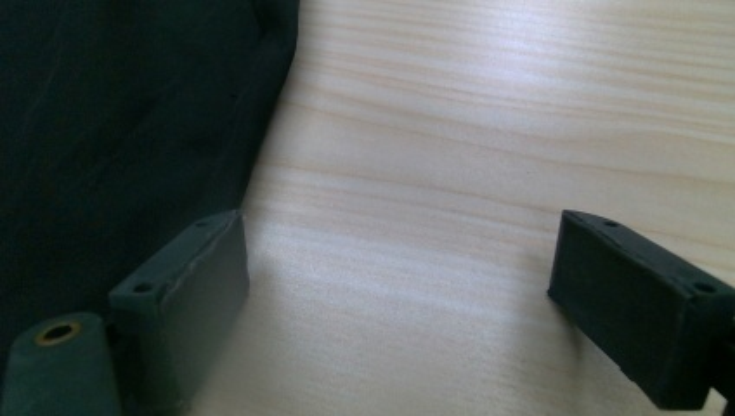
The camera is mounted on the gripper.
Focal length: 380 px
How far is point <429, 207> from where the picture was taken? Give it in centimeters. Digits only.
12

Point <533, 207> is how far from the camera? Give it in centimeters. Digits only.
12

From this vantage point, how far off is point <37, 342>? Give it in centimeters. Digits only.
5

What's the depth of point <316, 73> in this frame? Give it in centimeters. Digits only.
14

Find the real distance, not the image one, between point <533, 207> and point <316, 73>. Give it in centimeters. Digits only.
9

Tell me the distance from the viewpoint to point <590, 179>. Give it in centimeters. Digits only.
12

What is the direct line distance between point <37, 342> and point <396, 122>? Give it in centimeters. Digits only.
11

Does the camera see point <396, 122> at a greater distance than point <151, 172>? Write 1 for yes and 0 for no.
1

